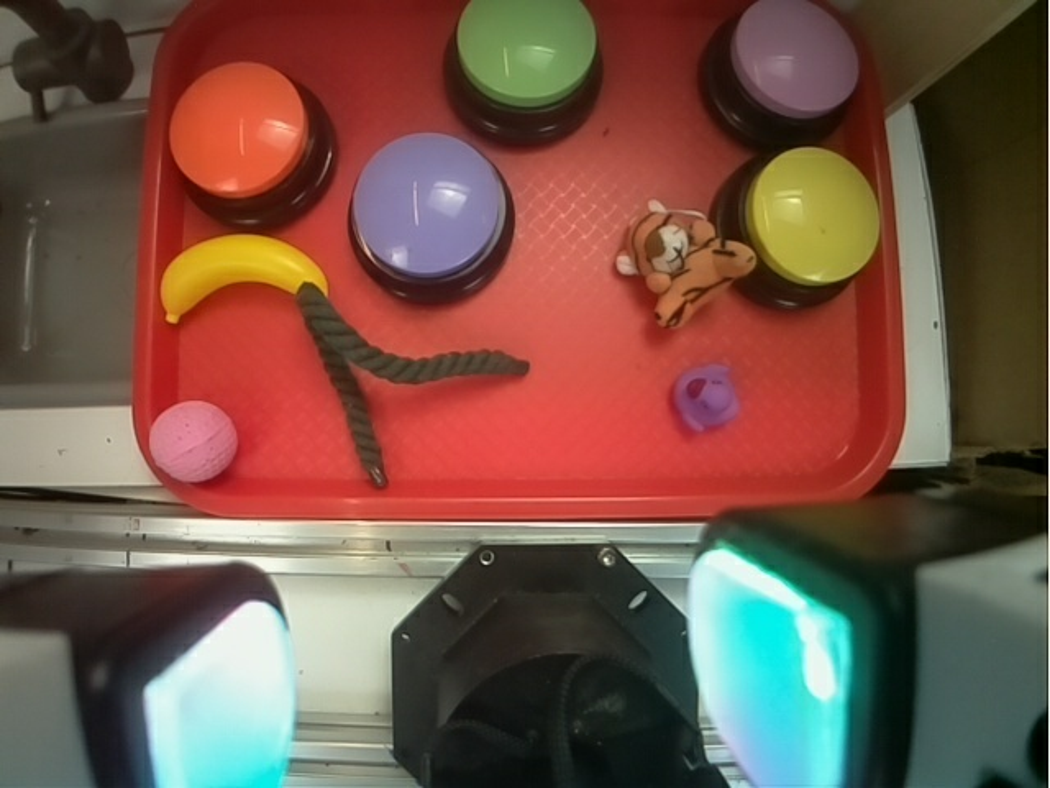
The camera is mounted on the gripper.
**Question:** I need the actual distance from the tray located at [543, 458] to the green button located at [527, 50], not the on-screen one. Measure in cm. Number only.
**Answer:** 21.2

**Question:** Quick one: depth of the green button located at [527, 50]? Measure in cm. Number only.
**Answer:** 26.9

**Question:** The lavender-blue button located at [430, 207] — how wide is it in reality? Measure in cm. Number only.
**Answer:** 7.6

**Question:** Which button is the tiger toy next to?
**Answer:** The yellow one

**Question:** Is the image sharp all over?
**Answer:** No, the gripper fingers are blurry

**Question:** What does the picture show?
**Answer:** A gripper's view of a red tray holding five coloured dome buttons, a toy banana, a dark twisted rope-like item, a pink ball, a small tiger toy and a small purple toy.

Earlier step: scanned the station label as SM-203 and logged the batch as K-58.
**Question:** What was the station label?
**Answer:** SM-203

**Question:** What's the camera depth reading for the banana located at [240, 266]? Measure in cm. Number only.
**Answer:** 27.5

